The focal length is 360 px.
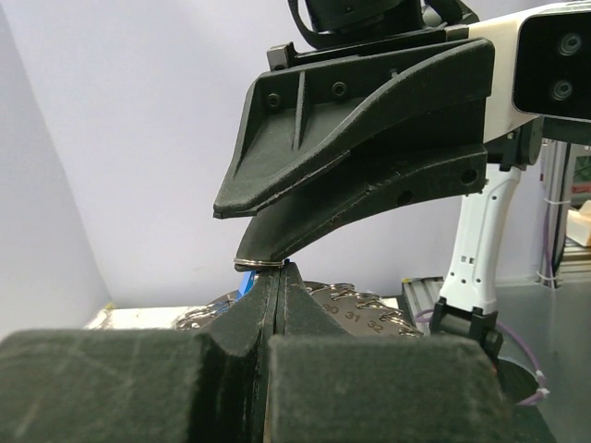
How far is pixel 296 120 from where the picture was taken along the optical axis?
0.138 meters

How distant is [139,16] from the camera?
0.682 metres

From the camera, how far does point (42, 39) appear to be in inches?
28.16

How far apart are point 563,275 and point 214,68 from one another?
2.783 ft

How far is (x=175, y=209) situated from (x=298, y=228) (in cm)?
74.7

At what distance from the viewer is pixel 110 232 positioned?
0.866 meters

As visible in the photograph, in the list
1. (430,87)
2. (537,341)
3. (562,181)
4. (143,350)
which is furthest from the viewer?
(562,181)

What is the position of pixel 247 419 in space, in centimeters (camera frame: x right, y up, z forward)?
(-0.9, -3.4, 6.3)

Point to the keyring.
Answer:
(257,265)

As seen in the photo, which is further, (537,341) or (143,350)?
(537,341)

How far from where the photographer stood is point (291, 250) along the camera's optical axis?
0.130m

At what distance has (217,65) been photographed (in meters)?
0.701

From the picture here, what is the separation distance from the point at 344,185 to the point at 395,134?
3.6 centimetres

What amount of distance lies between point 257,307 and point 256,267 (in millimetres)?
31

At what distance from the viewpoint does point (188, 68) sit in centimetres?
70.9

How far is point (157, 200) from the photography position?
2.700 feet

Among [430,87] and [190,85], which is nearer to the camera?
[430,87]

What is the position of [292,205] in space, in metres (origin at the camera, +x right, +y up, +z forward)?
(-0.002, 0.008, 0.148)
